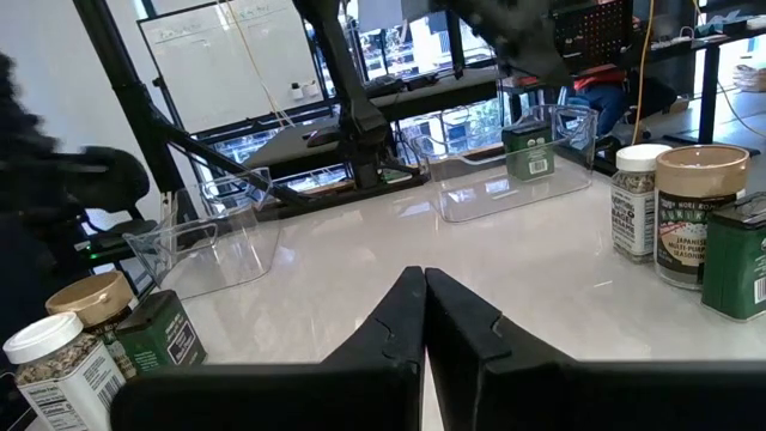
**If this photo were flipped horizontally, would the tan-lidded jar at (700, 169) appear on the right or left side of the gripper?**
left

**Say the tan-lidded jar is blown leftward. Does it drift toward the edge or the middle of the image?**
the middle

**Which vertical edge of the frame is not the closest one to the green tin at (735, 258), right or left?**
left

